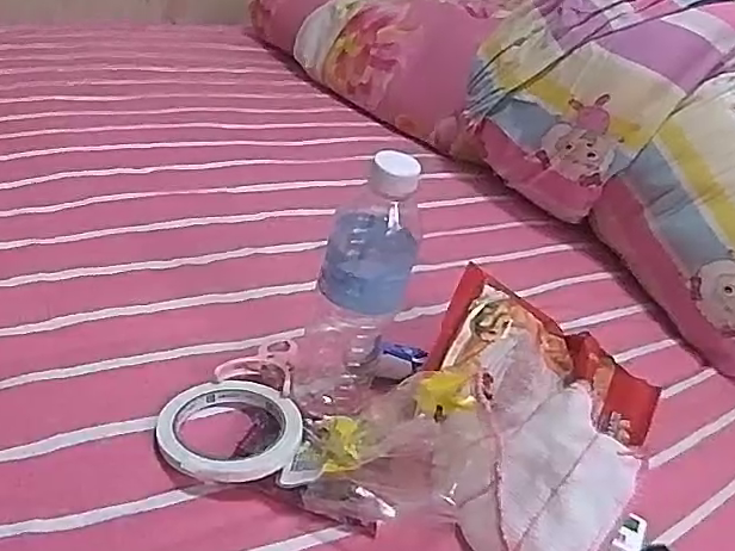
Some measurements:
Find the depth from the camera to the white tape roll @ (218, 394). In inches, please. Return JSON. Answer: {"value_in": 21.5}
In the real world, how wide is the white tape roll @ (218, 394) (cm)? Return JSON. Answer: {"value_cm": 10.3}
